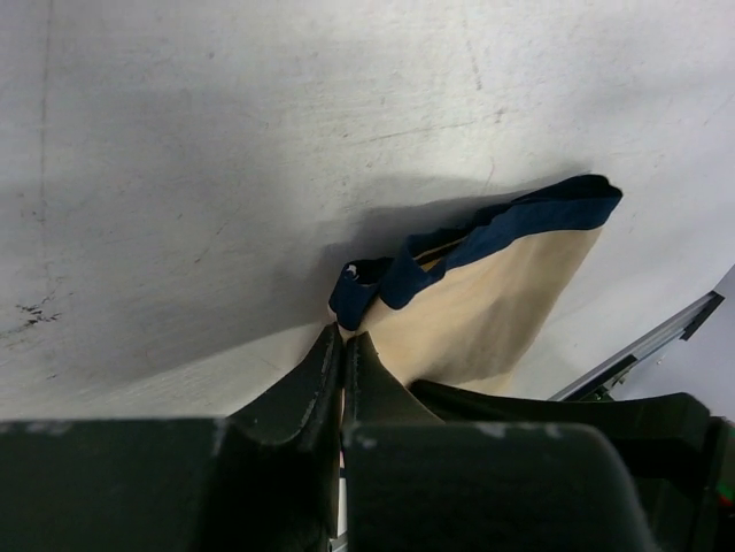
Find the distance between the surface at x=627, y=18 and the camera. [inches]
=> 5.9in, roughly.
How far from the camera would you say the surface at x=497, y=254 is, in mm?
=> It's roughly 186mm from the lens.
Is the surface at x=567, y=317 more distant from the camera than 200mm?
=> yes
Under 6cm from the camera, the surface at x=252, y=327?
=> no
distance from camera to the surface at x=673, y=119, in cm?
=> Estimated at 21.6cm.
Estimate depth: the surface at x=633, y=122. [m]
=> It's about 0.196m away.
